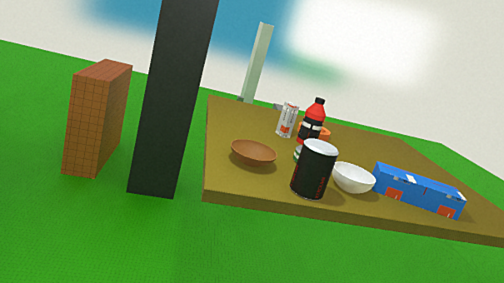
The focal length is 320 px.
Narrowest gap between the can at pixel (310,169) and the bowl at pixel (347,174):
1.9 in
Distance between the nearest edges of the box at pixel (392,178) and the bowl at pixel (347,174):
0.8 in
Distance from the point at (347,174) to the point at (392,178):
4.1 in
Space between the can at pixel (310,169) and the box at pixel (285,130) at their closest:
10.8 in
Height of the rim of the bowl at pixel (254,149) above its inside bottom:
1.2 in
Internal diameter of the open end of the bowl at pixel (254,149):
4.2 in
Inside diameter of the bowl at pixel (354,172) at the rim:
3.8 in
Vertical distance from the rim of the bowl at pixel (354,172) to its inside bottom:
1.6 in
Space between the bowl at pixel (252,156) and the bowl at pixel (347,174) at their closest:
5.3 in
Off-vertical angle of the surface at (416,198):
0°
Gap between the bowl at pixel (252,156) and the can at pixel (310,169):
2.1 in
